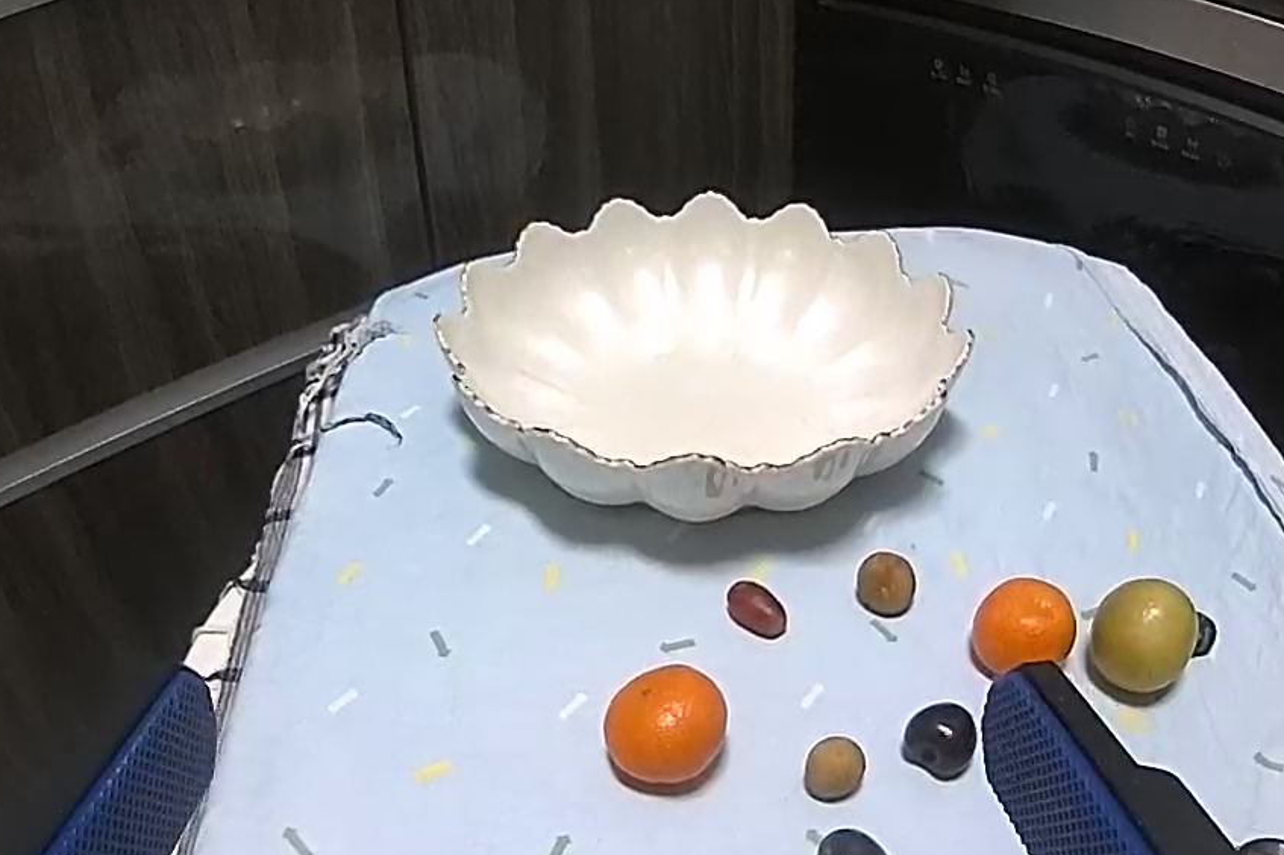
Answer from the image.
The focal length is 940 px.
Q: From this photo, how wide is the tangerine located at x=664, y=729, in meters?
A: about 0.043 meters
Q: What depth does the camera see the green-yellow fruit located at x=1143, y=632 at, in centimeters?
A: about 31.8 centimeters
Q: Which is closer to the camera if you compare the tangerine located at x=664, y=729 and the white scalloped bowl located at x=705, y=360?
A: the tangerine
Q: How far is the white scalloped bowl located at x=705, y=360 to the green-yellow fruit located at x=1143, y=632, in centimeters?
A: about 31.1 centimeters
